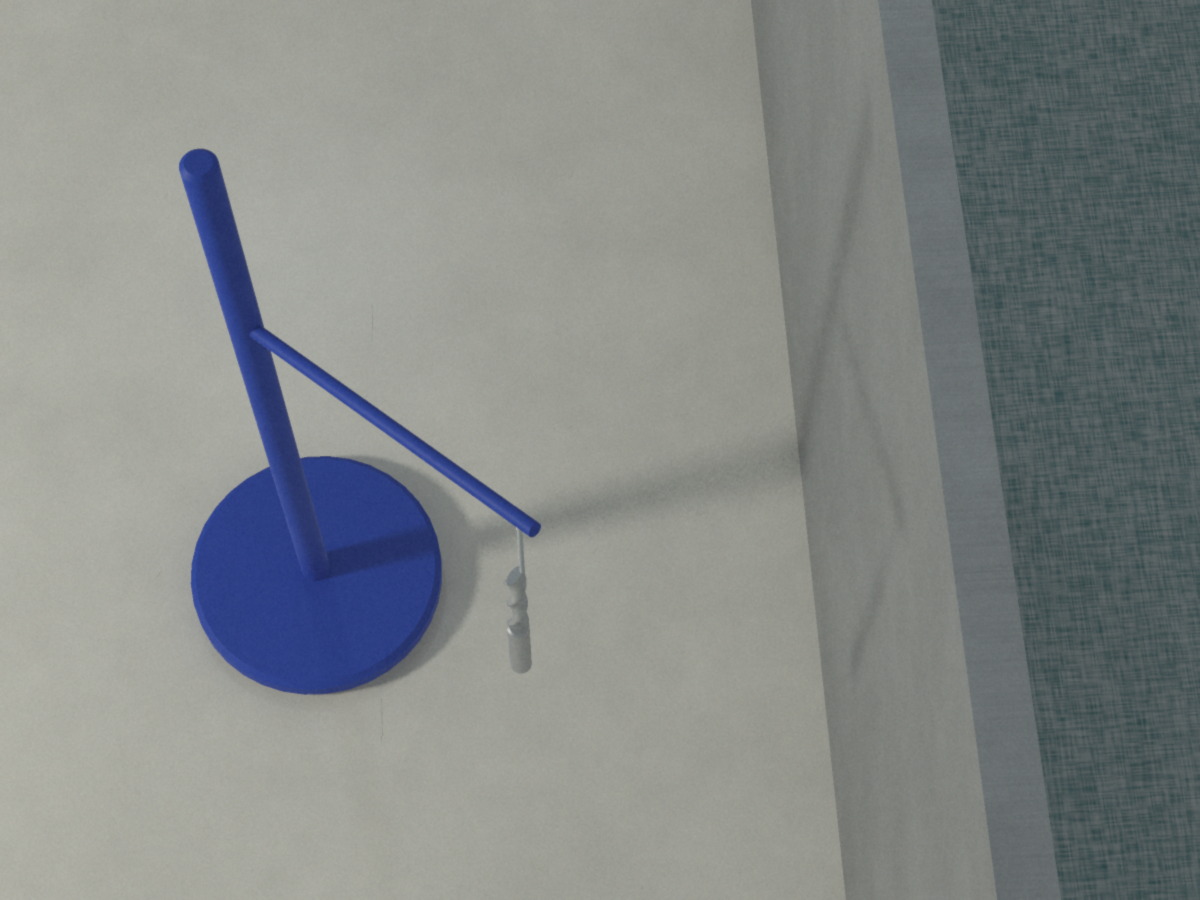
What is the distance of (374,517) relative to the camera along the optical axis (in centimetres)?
116.7

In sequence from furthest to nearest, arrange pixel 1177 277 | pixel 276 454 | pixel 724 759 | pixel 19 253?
pixel 1177 277
pixel 19 253
pixel 724 759
pixel 276 454

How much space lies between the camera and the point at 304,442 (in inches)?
47.21

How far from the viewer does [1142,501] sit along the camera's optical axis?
1.91 m

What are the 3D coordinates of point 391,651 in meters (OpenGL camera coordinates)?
(-0.102, -0.099, -1.138)

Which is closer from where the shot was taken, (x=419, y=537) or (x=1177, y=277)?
(x=419, y=537)

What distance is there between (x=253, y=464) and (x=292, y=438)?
0.622 ft

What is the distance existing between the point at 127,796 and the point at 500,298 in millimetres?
323

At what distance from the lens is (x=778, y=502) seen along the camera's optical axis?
3.894ft

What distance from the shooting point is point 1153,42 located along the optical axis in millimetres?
2096

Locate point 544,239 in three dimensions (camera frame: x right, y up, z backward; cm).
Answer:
(-3.0, 11.3, -124.9)

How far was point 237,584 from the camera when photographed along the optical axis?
1.15m

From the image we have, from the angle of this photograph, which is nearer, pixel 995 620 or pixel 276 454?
pixel 995 620

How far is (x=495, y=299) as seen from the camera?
4.048 feet

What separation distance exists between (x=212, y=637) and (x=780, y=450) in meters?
0.30

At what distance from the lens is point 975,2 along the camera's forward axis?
6.932ft

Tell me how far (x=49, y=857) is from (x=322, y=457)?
0.779 feet

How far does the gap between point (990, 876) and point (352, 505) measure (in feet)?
1.67

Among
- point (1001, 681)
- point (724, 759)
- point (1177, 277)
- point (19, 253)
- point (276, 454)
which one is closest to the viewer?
point (1001, 681)

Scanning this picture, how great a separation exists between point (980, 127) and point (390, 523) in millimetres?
1047

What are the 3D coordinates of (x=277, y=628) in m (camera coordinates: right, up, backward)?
(-0.158, -0.088, -1.143)

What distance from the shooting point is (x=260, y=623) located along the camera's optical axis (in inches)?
45.02
